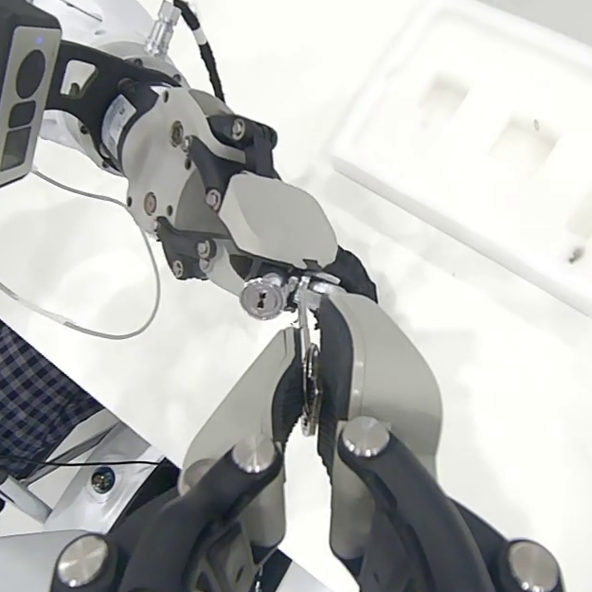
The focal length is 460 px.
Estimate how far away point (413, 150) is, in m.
0.445
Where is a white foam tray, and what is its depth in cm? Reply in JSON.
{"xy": [563, 163], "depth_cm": 41.3}
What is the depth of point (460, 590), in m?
0.062
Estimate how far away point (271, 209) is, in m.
0.194
